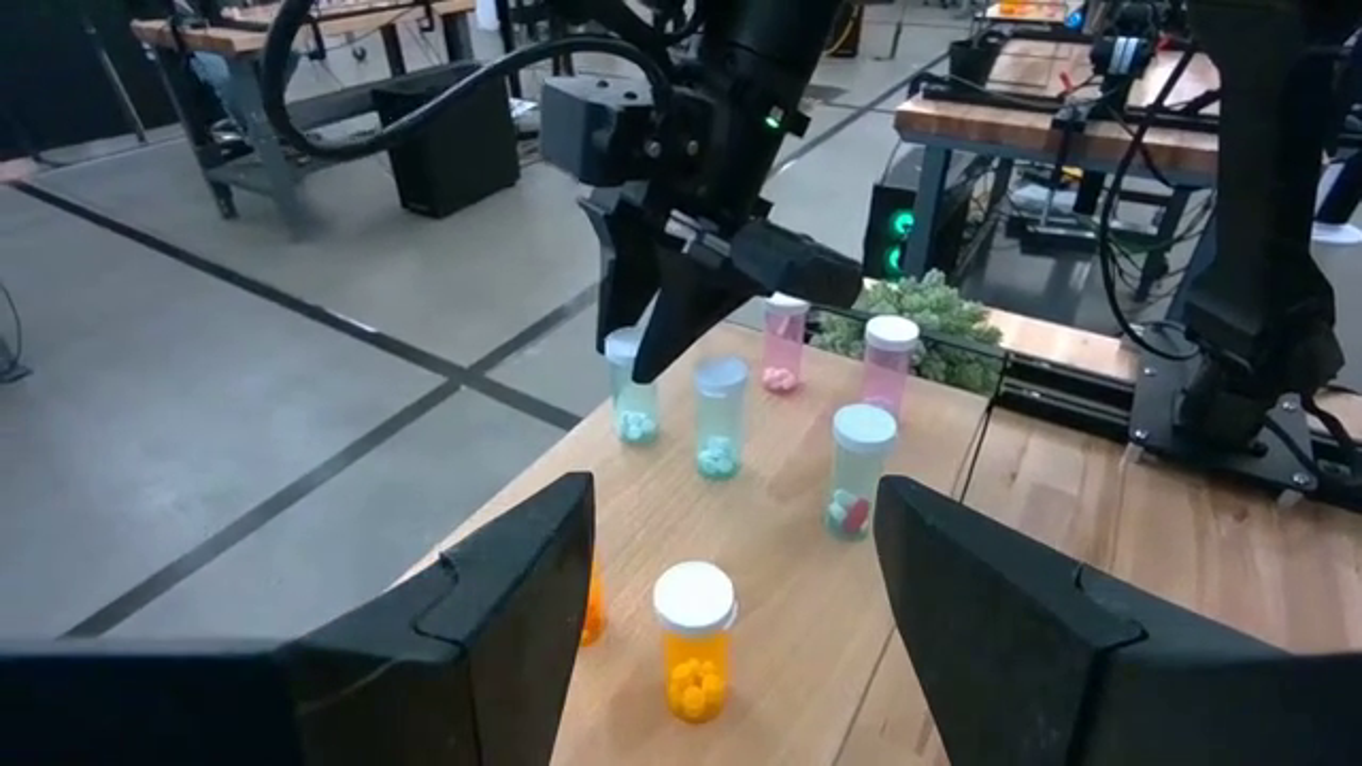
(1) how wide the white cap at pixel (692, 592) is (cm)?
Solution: 2.6 centimetres
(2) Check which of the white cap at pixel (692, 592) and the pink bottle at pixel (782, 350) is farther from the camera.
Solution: the pink bottle
